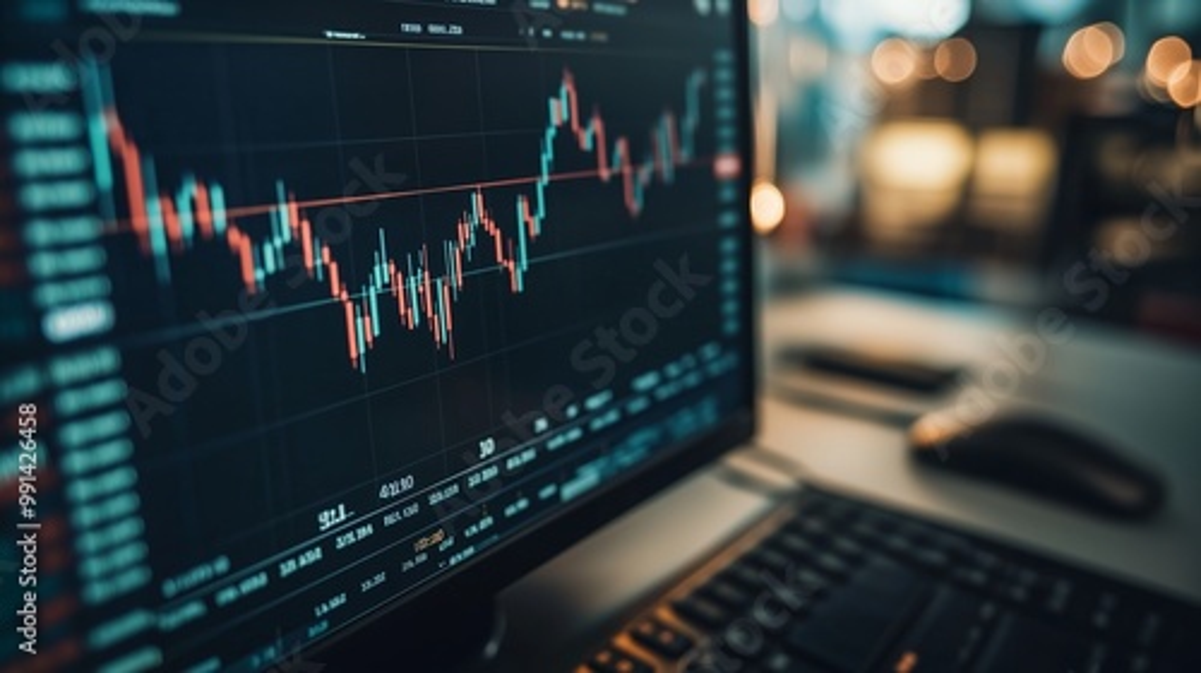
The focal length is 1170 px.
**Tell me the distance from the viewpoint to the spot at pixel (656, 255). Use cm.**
~36.6 cm

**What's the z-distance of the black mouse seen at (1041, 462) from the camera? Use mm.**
~445 mm

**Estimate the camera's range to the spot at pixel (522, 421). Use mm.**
~324 mm

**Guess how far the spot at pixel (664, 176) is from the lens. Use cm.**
~36.7 cm

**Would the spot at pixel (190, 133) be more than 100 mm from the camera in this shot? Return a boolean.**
true

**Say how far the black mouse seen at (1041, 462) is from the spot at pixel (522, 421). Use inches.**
~8.9 in

